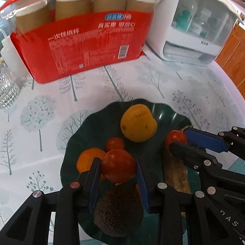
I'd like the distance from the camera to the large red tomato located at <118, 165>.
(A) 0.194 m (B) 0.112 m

(B)

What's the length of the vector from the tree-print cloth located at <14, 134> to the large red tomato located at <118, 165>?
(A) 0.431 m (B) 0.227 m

(B)

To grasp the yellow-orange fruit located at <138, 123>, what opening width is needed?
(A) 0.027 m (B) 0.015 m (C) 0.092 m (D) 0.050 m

(D)

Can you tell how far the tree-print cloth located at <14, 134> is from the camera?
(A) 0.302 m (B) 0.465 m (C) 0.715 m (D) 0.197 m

(D)

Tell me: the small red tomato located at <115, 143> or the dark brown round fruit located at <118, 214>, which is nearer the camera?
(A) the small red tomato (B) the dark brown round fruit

(B)

